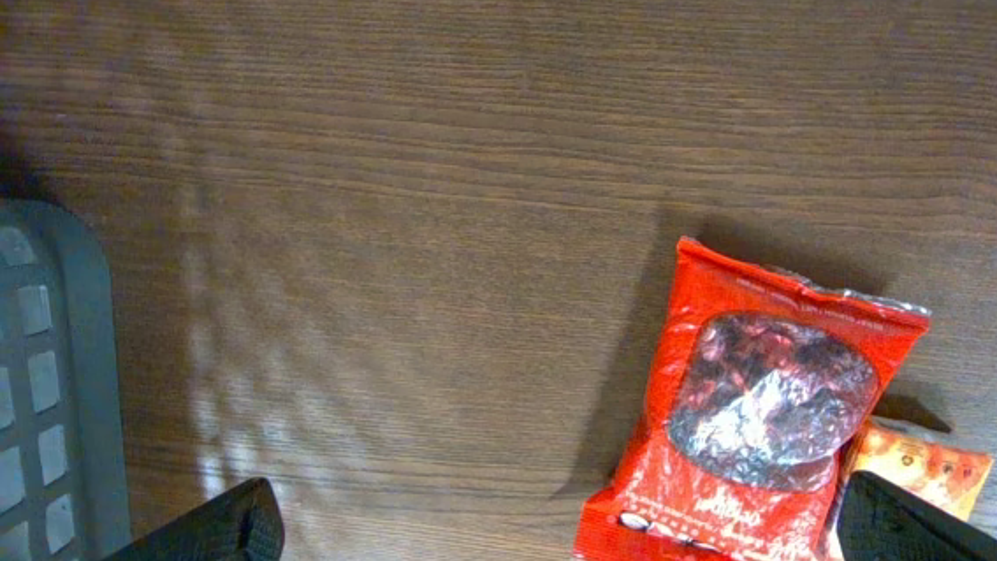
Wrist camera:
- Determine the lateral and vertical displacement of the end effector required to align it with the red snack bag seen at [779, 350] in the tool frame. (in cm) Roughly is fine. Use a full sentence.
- Aligning the claw with the red snack bag seen at [779, 350] in the gripper's own frame takes 9 centimetres to the right and 5 centimetres down.
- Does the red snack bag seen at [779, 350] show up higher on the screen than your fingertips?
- Yes.
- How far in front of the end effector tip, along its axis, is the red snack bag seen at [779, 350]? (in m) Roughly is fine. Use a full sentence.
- Moving straight along its axis, the tool tip reaches the level of the red snack bag seen at [779, 350] after 0.14 metres.
